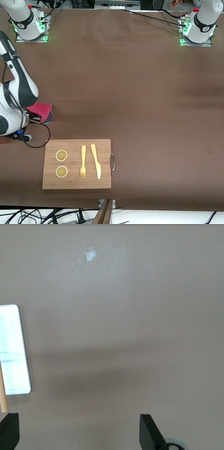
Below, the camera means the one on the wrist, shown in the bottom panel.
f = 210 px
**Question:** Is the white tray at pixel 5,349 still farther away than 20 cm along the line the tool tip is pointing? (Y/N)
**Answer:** Y

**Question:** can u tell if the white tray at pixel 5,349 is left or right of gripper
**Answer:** left

